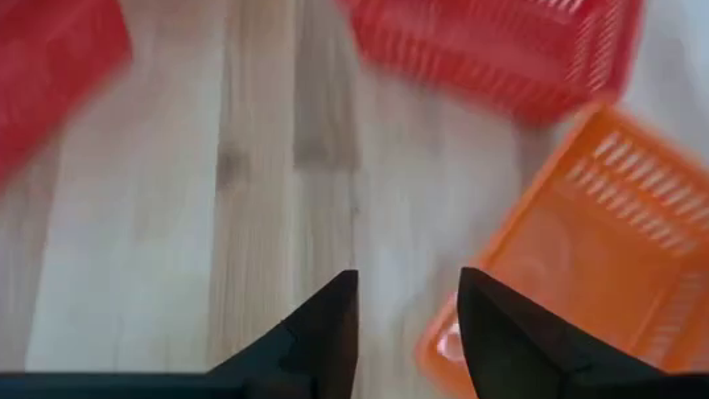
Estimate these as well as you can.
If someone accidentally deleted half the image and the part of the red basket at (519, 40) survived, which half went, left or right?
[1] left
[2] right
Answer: 1
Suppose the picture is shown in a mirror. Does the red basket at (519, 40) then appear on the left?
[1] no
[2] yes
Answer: 2
